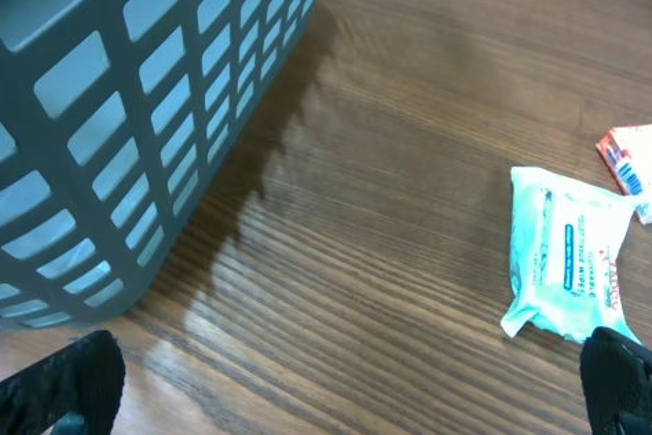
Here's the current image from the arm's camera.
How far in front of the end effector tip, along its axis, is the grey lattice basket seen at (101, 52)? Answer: About 2.5 inches
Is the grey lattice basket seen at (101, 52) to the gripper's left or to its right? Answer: Left
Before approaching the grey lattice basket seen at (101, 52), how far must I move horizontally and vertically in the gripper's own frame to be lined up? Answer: 2.9 inches left; 2.1 inches up
